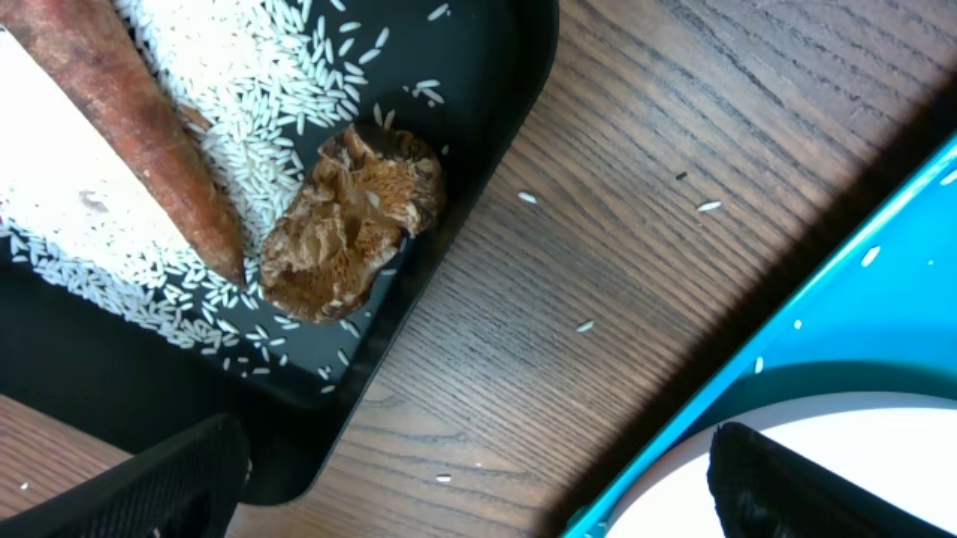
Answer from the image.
Which way is the sausage @ (71, 35) from the fingertips, left or right, and how far in mm? Left by 107mm
For the gripper to line up with the sausage @ (71, 35), what vertical move in the gripper's own frame is needed in mm? Up by 72mm
hmm, the black tray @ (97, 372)... left of my hand or right? Left
In the direction the gripper is pointing, how far off is the black tray in mm? 68mm
Tell me whether the jaws would still fall short of the sausage @ (71, 35) once pushed 160mm along their axis. (yes/no) No
